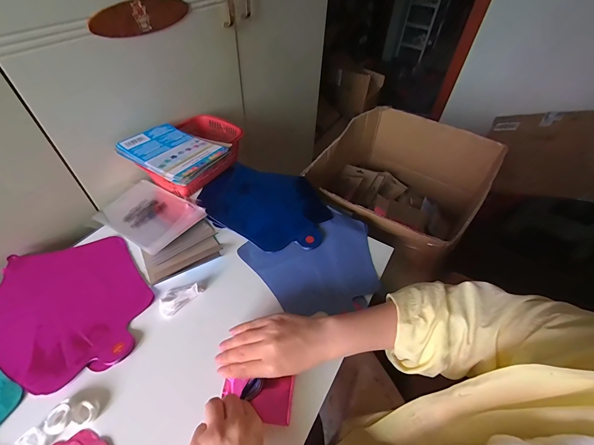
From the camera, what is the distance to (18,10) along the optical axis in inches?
22.16

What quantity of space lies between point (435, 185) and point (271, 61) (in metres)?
0.802

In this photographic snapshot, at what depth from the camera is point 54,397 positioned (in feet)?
1.136

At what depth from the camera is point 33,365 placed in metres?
0.371

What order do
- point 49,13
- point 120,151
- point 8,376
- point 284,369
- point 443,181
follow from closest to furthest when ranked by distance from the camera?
point 284,369 → point 8,376 → point 120,151 → point 49,13 → point 443,181

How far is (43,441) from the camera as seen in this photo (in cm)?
31.4

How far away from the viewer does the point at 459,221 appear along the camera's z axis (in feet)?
3.711

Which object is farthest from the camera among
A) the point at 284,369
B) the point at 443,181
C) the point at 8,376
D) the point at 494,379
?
the point at 443,181

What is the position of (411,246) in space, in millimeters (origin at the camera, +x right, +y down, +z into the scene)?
(248, 53, 616)

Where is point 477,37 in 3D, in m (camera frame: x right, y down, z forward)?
(0.736, -0.754, 1.160)

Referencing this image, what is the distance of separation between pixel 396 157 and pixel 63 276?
3.316 feet

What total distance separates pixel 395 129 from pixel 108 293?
932 mm

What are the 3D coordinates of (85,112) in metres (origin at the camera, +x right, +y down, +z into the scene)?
(-0.475, -0.247, 0.640)

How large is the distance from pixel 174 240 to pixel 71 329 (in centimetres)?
19.0

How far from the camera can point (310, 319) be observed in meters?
0.360

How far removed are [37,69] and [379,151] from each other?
970 mm

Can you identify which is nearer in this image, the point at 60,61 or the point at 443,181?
the point at 60,61

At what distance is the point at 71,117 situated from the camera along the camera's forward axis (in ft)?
2.045

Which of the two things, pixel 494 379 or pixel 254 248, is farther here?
pixel 254 248

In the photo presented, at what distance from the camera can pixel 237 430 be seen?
0.277 meters

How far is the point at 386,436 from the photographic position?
15.51 inches

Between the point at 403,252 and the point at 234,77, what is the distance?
62.7 centimetres

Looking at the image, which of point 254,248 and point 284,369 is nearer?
point 284,369
